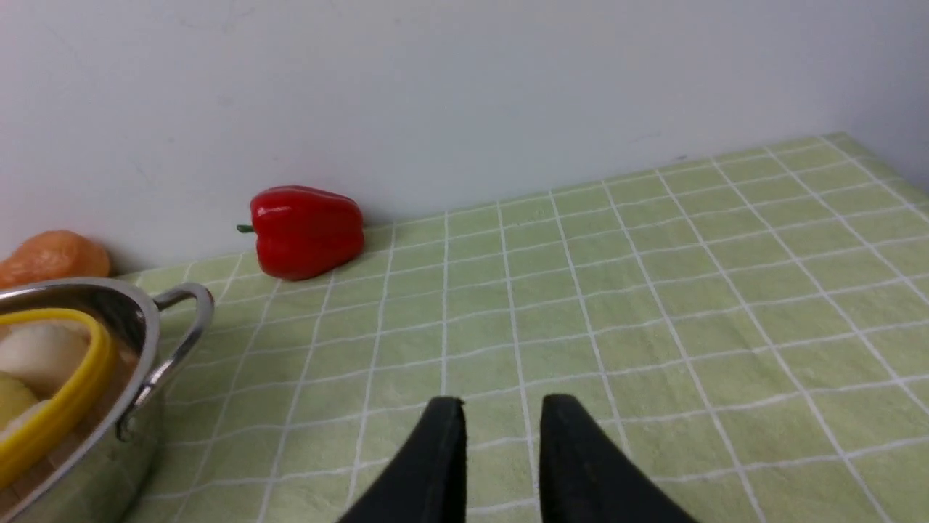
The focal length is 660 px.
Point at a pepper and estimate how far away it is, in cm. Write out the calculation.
Location: (308, 220)
Edge pixels: (257, 250), (354, 201)
Apparent size = sqrt((354 - 257)^2 + (250 - 201)^2) = 109 px
Actual size: about 8.9 cm
Distance from the camera = focal length * actual size / apparent size = 660 * 8.9 / 109 = 53.9 cm
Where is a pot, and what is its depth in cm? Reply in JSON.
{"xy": [88, 491], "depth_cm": 32.2}
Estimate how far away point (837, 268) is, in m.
0.423
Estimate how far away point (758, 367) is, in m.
0.366
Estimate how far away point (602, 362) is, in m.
0.394
